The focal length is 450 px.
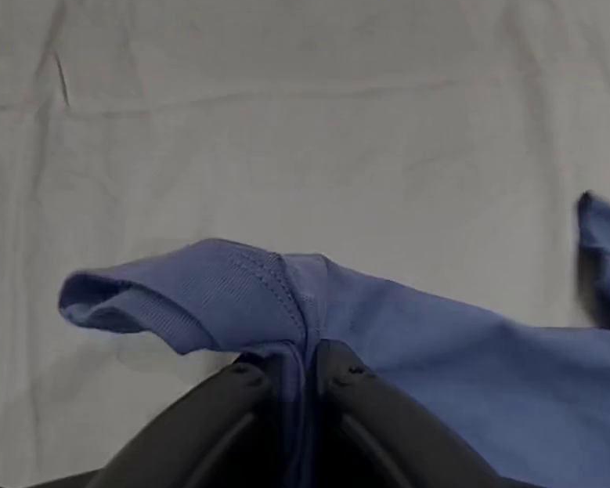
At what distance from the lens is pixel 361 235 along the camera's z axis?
209mm

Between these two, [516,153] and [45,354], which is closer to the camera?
[45,354]

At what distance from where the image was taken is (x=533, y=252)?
225 millimetres

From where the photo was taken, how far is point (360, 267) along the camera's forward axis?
20.1 cm

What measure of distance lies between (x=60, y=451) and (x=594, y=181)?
33.2cm

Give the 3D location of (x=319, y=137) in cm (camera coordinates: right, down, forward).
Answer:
(0.7, -5.6, 22.8)

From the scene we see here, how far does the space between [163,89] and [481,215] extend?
0.605ft

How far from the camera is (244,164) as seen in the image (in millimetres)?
211

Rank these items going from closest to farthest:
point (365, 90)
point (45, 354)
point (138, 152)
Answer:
point (45, 354), point (138, 152), point (365, 90)

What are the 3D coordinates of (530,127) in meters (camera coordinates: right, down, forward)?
(0.153, -0.073, 0.268)

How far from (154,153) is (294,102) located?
81 mm

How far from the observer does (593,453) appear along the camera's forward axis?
6.00 inches

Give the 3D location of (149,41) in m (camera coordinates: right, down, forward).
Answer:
(-0.093, -0.117, 0.233)

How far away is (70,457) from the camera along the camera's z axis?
0.144 metres

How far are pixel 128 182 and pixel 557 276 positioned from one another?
0.744ft

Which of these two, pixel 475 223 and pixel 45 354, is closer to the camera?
pixel 45 354

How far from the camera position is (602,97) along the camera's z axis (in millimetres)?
308

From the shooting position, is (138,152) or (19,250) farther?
(138,152)

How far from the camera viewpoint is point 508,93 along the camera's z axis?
27.8cm

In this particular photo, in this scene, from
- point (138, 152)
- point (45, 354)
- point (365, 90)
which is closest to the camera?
point (45, 354)

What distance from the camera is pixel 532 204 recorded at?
0.785 ft

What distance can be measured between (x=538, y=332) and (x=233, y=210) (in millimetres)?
141

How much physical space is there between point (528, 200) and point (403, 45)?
0.133 metres
